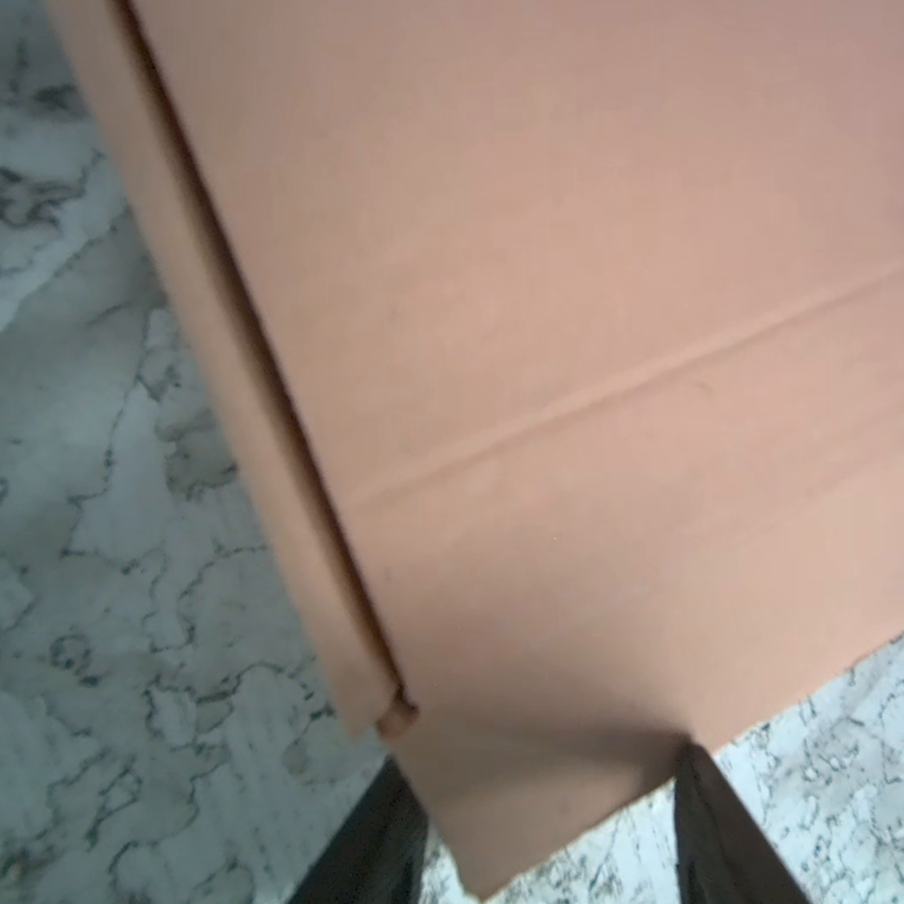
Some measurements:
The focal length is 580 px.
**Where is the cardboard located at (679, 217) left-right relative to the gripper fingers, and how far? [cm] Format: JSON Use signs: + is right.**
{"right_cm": 1.7}

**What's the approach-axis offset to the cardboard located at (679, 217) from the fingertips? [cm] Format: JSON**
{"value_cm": 1.4}

